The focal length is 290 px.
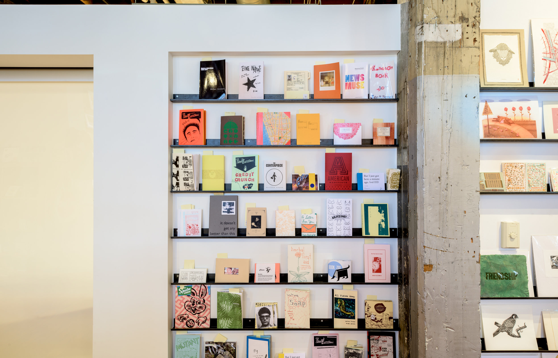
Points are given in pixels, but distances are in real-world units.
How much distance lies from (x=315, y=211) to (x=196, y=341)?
138 centimetres

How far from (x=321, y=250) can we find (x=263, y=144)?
98 cm

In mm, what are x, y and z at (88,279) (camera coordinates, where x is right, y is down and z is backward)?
(-1639, 867, -2467)

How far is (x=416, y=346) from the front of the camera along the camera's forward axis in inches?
76.7

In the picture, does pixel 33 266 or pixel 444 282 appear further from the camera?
pixel 33 266

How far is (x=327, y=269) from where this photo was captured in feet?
7.57

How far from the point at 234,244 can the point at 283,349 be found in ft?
3.02

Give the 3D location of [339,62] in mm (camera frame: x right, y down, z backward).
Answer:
(496, -948, -2340)

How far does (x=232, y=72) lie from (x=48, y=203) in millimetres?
1936

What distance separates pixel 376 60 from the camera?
233 centimetres

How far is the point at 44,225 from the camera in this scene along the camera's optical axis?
246 centimetres

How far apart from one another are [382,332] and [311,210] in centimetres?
110

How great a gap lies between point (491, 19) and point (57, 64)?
11.5 feet

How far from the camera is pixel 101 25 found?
7.26 ft

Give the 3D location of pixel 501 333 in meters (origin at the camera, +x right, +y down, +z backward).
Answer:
(1.70, 1.19, -2.20)

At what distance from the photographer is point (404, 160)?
215cm

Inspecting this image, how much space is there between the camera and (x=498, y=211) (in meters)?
2.28

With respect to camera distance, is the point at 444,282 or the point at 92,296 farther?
the point at 92,296

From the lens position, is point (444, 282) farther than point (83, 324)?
No

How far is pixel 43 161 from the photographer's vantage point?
2484mm

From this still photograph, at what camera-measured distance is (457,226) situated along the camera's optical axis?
1897mm
